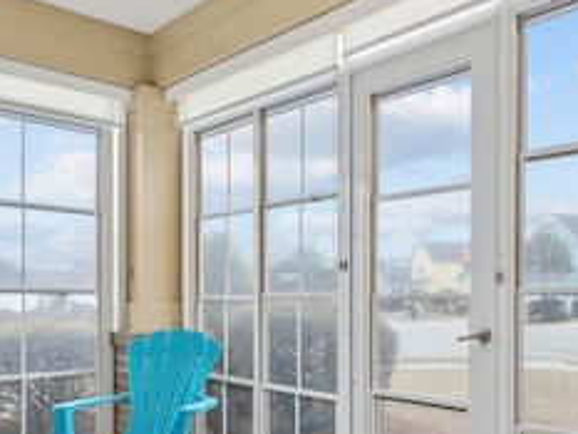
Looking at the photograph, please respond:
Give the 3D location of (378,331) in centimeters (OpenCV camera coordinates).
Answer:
(43, 55, 298)

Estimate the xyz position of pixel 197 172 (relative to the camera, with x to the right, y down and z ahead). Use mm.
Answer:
(-558, -258, 4486)

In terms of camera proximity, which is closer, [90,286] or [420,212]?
[420,212]

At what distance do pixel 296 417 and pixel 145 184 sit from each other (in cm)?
185

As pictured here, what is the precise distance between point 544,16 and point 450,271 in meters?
1.05

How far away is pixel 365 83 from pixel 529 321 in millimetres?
1401

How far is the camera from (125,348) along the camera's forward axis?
432cm

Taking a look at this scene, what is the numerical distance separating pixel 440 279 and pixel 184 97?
2.37 m

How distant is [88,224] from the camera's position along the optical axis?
4.50 meters

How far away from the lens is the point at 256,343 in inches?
148

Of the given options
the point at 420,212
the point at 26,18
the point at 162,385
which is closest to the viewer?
the point at 420,212

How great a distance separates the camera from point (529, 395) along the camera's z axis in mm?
2290

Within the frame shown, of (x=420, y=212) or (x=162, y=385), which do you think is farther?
(x=162, y=385)

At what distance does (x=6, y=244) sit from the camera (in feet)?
13.9

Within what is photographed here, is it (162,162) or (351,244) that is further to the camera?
(162,162)

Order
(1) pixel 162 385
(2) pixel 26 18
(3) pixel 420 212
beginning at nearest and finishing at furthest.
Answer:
(3) pixel 420 212
(1) pixel 162 385
(2) pixel 26 18

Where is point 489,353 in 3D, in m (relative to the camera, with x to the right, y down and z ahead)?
(0.79, 0.54, 2.40)

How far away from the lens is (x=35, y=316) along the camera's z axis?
423cm

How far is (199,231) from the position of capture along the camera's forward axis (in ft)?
14.4

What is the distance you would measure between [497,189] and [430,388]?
905 millimetres

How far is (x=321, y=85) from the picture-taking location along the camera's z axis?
3.49m

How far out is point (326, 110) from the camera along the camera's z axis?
11.5 ft

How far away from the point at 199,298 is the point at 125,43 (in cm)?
171
